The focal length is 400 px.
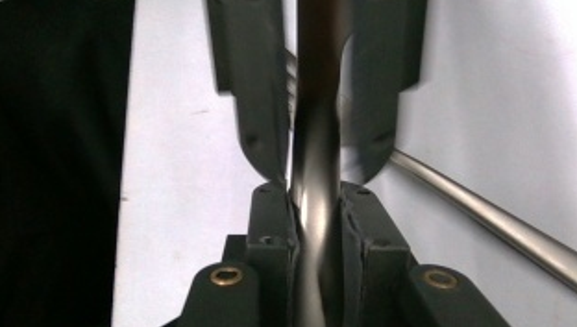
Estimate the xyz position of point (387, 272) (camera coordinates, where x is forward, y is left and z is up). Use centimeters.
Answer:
(6.7, -1.6, -1.8)

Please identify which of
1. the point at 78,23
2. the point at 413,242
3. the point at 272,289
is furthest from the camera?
the point at 78,23

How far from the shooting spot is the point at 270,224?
7.2cm

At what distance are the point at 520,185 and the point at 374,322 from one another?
10.5 centimetres

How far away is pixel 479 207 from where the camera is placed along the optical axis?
14.5cm

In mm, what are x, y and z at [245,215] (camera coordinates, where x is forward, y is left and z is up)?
(148, 16, -19)

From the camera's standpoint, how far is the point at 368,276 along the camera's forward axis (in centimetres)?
6.7

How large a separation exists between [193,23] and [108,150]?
0.102 m

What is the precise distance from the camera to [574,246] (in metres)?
0.140

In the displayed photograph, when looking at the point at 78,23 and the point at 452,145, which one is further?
the point at 78,23

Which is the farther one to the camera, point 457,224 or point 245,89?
point 457,224

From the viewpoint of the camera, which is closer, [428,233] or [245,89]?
[245,89]

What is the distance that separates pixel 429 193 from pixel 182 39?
121mm

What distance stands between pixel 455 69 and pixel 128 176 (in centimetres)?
13.7

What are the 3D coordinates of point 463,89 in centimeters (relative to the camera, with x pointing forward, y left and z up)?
(16.3, -6.9, 2.9)

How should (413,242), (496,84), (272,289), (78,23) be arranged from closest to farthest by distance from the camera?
(272,289) → (413,242) → (496,84) → (78,23)

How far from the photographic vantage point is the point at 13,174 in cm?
21.1

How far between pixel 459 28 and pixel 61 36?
0.231 meters

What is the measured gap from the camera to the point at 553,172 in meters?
0.150

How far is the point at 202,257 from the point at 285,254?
8.5cm

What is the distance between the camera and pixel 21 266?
20.0 centimetres

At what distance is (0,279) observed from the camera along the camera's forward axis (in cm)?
19.3

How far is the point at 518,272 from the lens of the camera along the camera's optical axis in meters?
0.138
